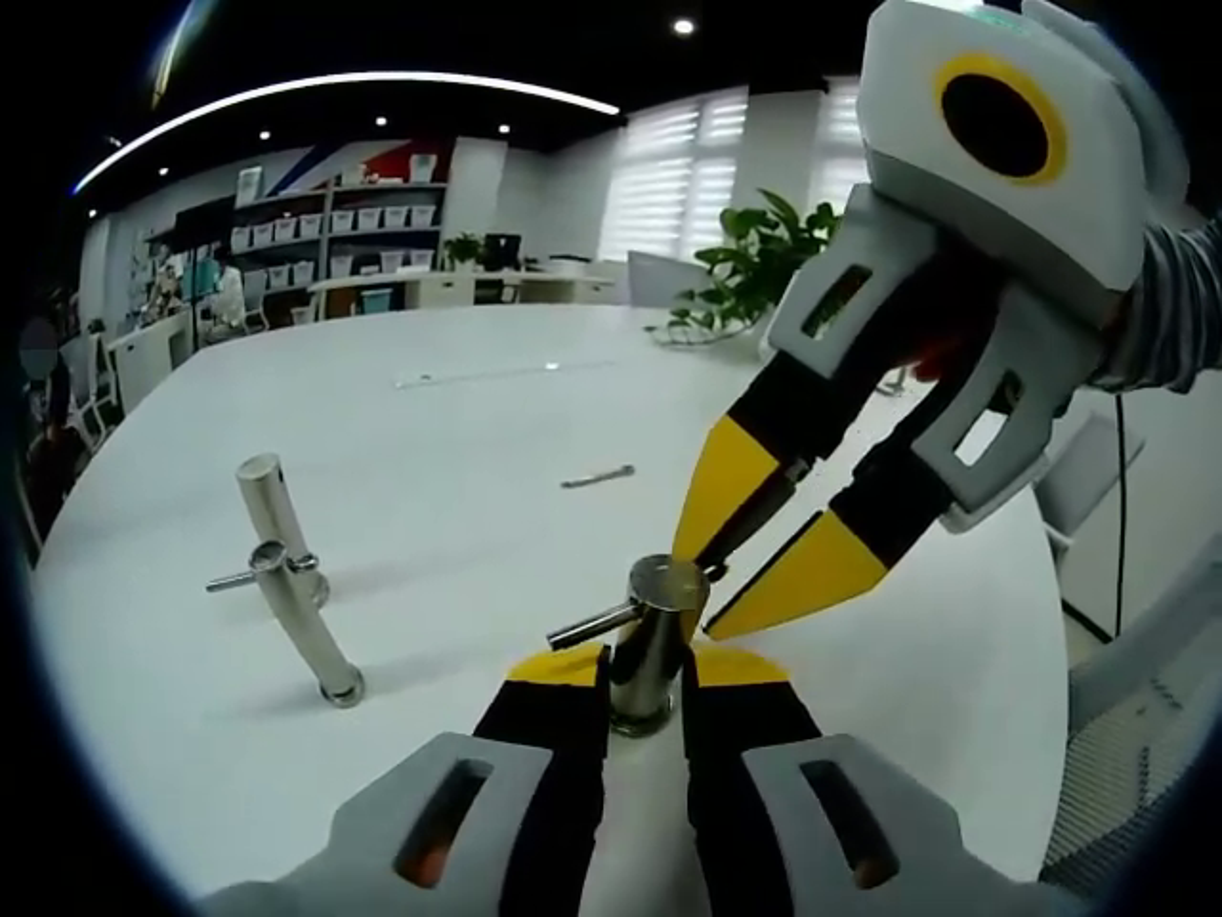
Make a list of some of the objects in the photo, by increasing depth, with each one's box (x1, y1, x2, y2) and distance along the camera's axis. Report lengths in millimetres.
1. green potted plant: [666, 189, 840, 344]; 693 mm
2. white chair: [628, 250, 710, 309]; 1307 mm
3. green potted plant: [443, 233, 483, 269]; 2639 mm
4. white window blind: [600, 88, 747, 260]; 3050 mm
5. white storage bin: [411, 204, 437, 229]; 3605 mm

